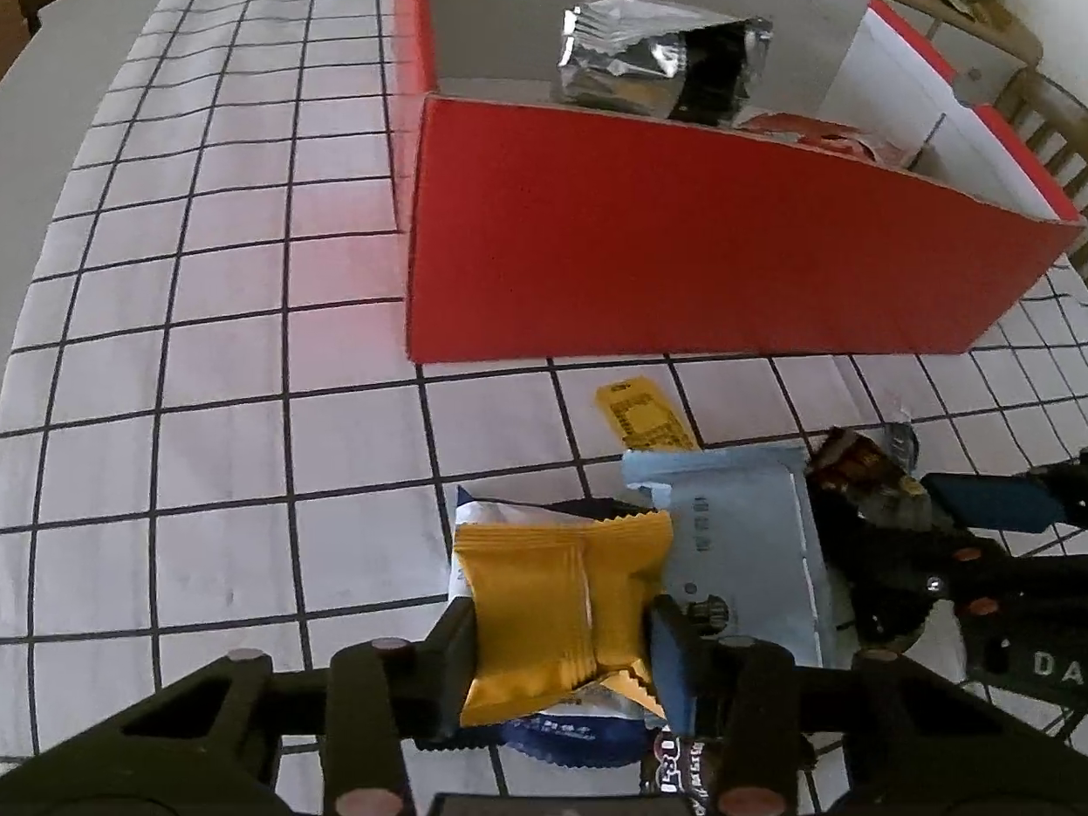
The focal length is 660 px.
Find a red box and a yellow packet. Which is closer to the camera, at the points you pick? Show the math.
Red box: pixel (727, 269), depth ≈ 20.0 cm
Yellow packet: pixel (561, 618), depth ≈ 13.4 cm
Compare the depths: 13.4 < 20.0
Closer: yellow packet
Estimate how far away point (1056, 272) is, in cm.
37.5
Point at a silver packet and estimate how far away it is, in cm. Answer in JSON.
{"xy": [666, 64], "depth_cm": 12.8}
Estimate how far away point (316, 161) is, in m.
0.264
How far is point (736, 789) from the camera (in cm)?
6.1
